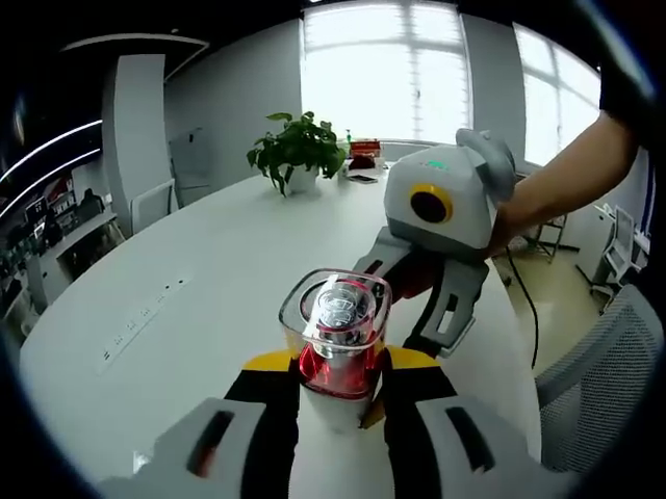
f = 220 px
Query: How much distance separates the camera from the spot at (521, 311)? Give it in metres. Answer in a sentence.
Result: The distance between the lens and the spot at (521, 311) is 1.120 metres.
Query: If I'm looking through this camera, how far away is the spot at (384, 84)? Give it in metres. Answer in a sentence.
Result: As far as I can tell, the spot at (384, 84) is 1.739 metres from the camera.
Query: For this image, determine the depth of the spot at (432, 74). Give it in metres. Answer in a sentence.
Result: The estimated depth of the spot at (432, 74) from the camera is 1.539 metres.
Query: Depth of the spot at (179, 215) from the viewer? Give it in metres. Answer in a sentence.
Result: The spot at (179, 215) lies at roughly 0.752 metres from the camera.
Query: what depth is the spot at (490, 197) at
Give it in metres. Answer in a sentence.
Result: The z-distance from the camera to the spot at (490, 197) is 0.107 metres.
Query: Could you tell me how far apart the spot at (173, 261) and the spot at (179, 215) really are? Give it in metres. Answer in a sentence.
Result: A string stretched from the spot at (173, 261) to the spot at (179, 215) would measure 0.455 metres.
